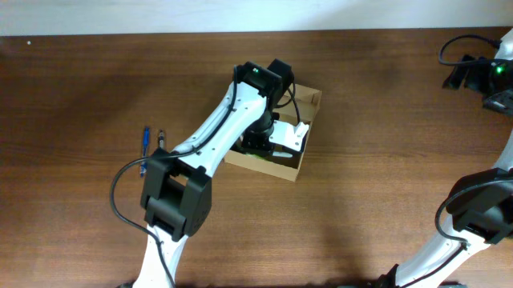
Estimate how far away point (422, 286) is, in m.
0.645
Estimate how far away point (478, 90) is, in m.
0.675
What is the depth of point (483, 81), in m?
0.675
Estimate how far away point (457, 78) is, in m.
0.703
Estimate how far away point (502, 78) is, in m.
0.628
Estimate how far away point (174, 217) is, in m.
0.529
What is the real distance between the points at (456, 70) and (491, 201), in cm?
30.8
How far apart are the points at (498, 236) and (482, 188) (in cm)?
10.0
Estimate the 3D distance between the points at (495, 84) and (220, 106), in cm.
48.9
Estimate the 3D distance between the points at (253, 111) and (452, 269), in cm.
41.6
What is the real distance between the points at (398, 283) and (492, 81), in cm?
40.2
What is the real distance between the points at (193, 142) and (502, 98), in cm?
57.2
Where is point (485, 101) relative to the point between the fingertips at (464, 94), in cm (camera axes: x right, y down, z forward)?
-0.7, 2.5, -8.2
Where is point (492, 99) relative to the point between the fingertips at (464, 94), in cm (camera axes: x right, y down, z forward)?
-0.3, 2.4, -9.7
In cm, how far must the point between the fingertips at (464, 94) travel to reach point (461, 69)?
10.0
